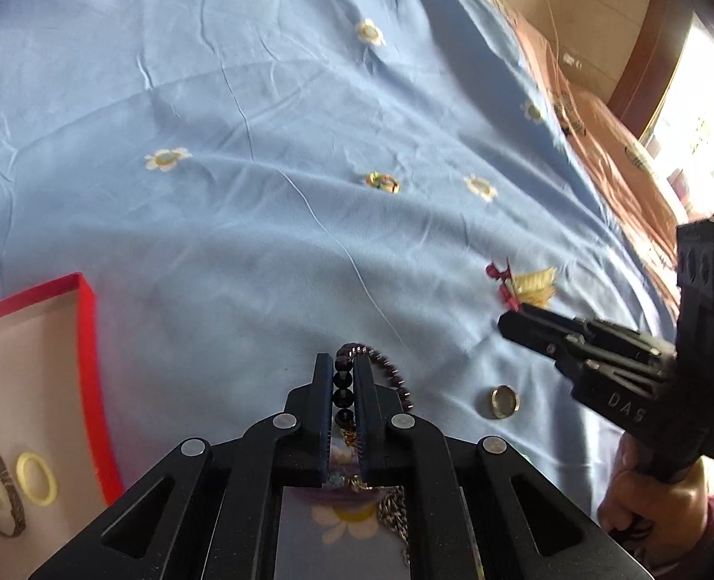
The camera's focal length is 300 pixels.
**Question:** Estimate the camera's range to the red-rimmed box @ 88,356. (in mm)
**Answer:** 116 millimeters, roughly.

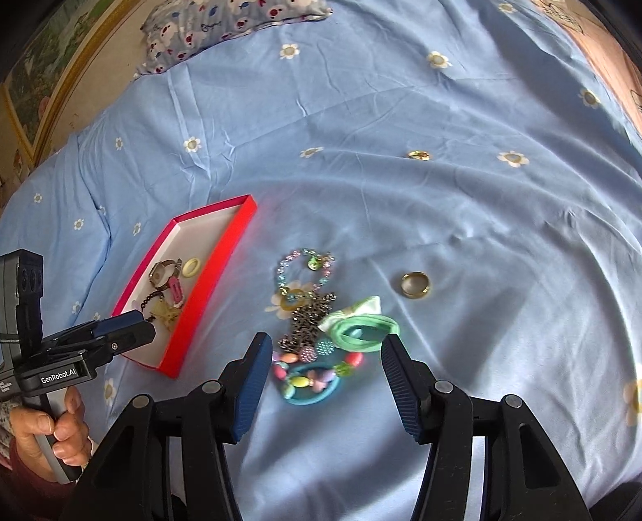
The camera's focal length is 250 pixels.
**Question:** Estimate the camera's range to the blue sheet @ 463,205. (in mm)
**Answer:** 218 millimeters, roughly.

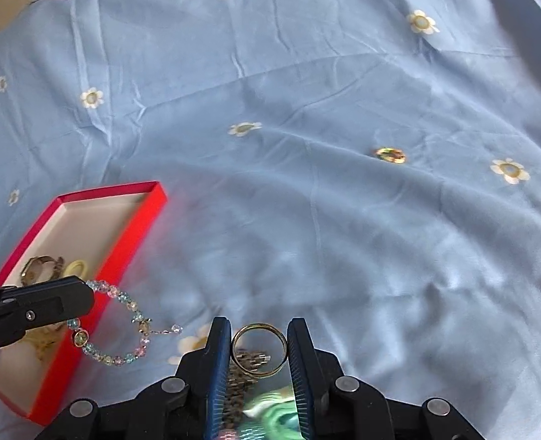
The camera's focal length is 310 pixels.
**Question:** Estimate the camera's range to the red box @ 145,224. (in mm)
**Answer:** 312 millimeters, roughly.

